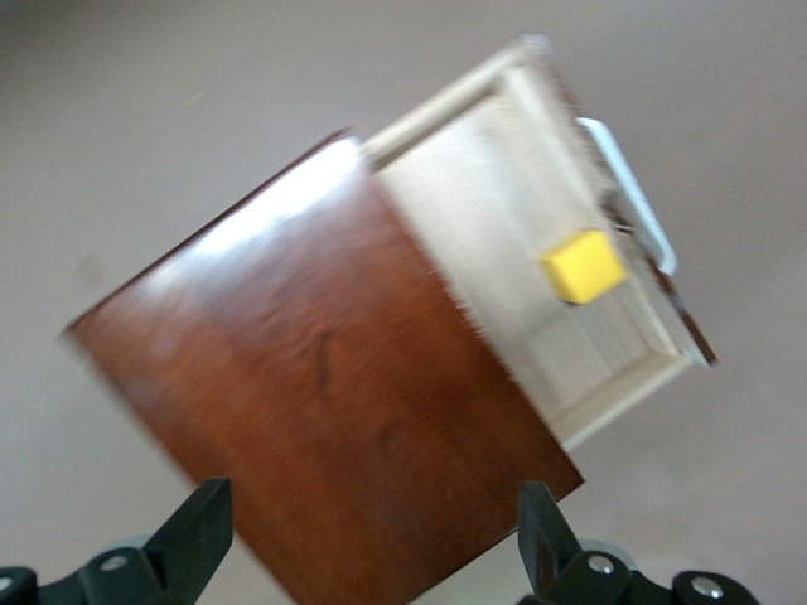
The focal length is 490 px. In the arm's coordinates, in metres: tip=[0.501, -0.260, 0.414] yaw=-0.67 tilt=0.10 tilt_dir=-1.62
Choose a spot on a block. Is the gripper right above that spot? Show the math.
Block: at (584, 265)
Spot straight below the gripper: (377, 342)
Error right in the image: about 0.187 m
Error up in the image: about 0.050 m
Image right, in the arm's axes = (cos(yaw), sin(yaw)) = (cos(-0.67), sin(-0.67)) = (0.784, -0.621)
Image up, in the arm's axes = (-sin(yaw), cos(yaw)) = (0.621, 0.784)
Move = error right * image right + error up * image up = 0.187 * (0.784, -0.621) + 0.050 * (0.621, 0.784) = (0.178, -0.077) m
Target = tip + move = (0.501, -0.260) + (0.178, -0.077) = (0.679, -0.337) m
Distance to move = sqrt(0.178^2 + (-0.077)^2) = 0.194 m
Lined up (within 0.02 m)? 0.194 >= 0.02, so no
